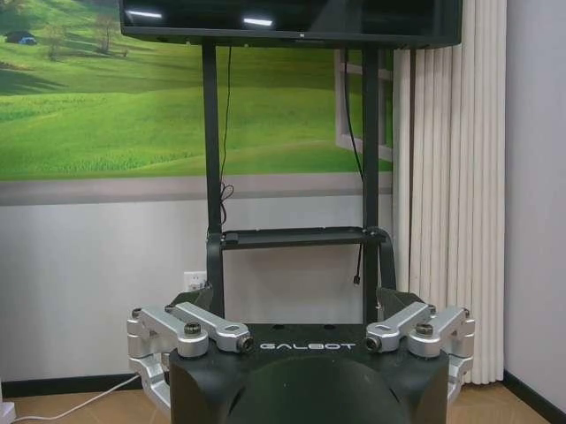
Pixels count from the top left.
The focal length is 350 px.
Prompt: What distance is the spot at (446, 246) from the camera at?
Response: ~117.1 cm.

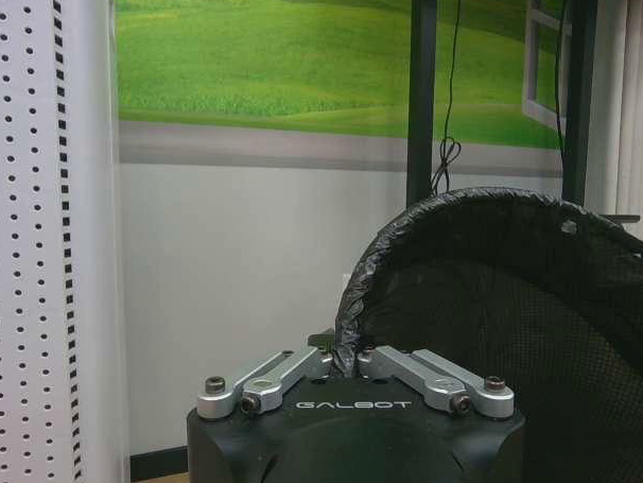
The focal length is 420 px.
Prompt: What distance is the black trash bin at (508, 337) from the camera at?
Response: ~27.1 cm.

